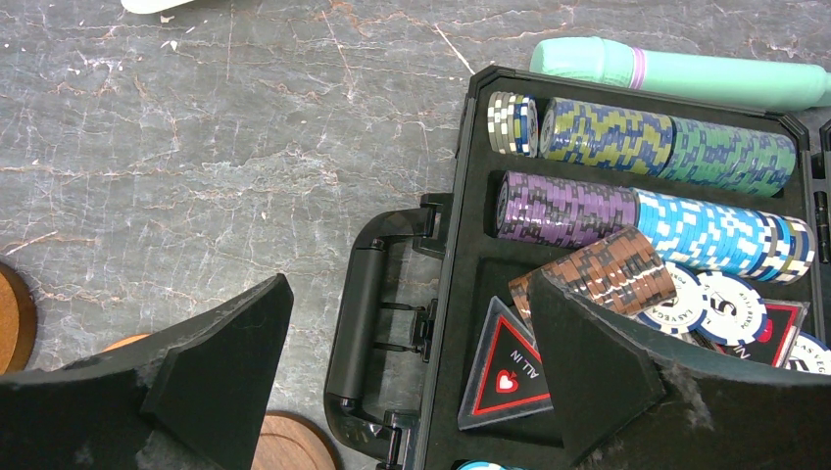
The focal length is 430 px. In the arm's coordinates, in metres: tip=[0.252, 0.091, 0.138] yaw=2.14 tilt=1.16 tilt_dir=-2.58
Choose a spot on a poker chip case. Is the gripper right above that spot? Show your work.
Poker chip case: pixel (414, 440)
Spot straight below the gripper: (407, 314)
Offset right in the image ≈ 0.004 m
Offset up in the image ≈ -0.067 m
Image right, in the arm's axes = (cos(yaw), sin(yaw)) = (cos(2.14), sin(2.14)) = (-0.539, 0.842)
Image up, in the arm's axes = (-sin(yaw), cos(yaw)) = (-0.842, -0.539)
Move = offset right · image right + offset up · image up = 0.004 · (-0.539, 0.842) + (-0.067) · (-0.842, -0.539) = (0.054, 0.039) m
Target = tip + move = (0.252, 0.091) + (0.054, 0.039) = (0.306, 0.130) m
Length of the move = √(0.054² + 0.039²) = 0.067 m
Lined up (within 0.02 m)? 0.067 ≥ 0.02, so no
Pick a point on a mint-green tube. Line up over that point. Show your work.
Mint-green tube: pixel (757, 83)
Spot straight below the gripper: (407, 314)
Offset right in the image ≈ 0.241 m
Offset up in the image ≈ 0.154 m
Image right, in the arm's axes = (cos(yaw), sin(yaw)) = (cos(2.14), sin(2.14)) = (-0.539, 0.842)
Image up, in the arm's axes = (-sin(yaw), cos(yaw)) = (-0.842, -0.539)
Move = offset right · image right + offset up · image up = 0.241 · (-0.539, 0.842) + 0.154 · (-0.842, -0.539) = (-0.260, 0.120) m
Target = tip + move = (0.252, 0.091) + (-0.260, 0.120) = (-0.008, 0.211) m
Length of the move = √((-0.260)² + 0.120²) = 0.286 m
Lined up to begin with (within 0.02 m)? 0.286 ≥ 0.02, so no
